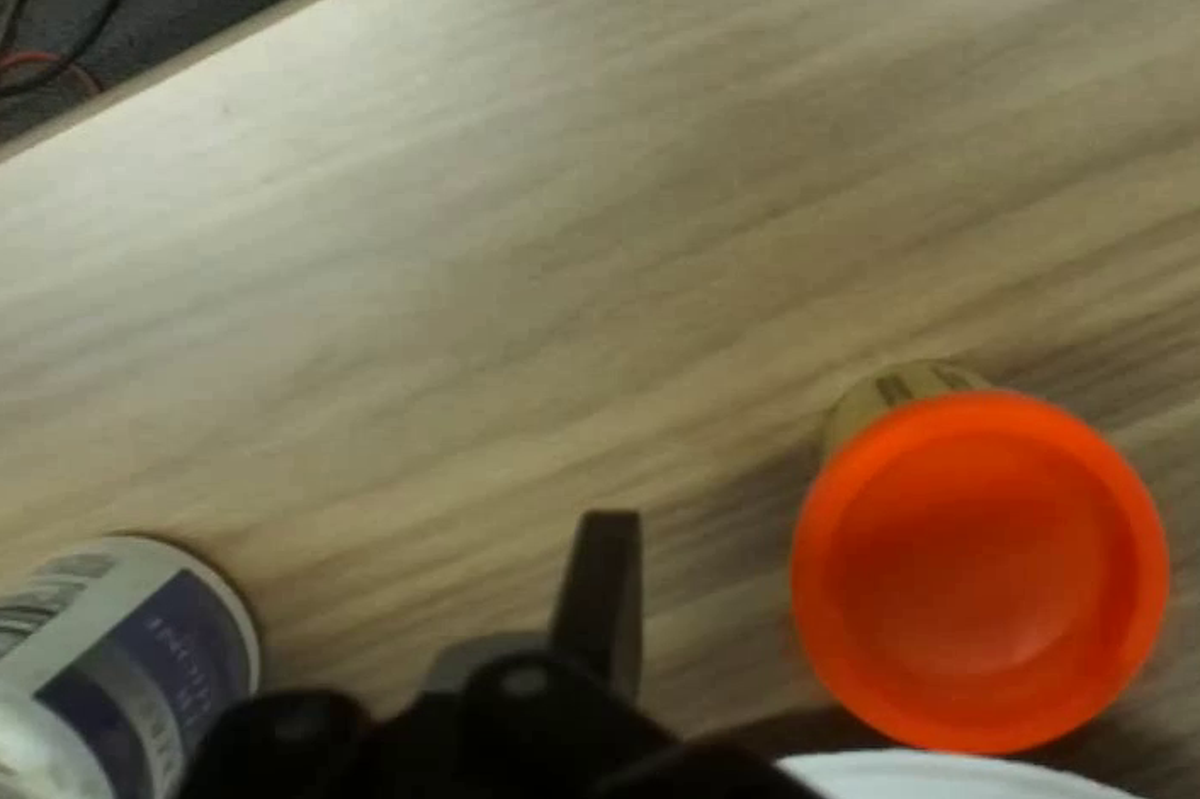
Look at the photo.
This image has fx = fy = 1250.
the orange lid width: 5.0 centimeters
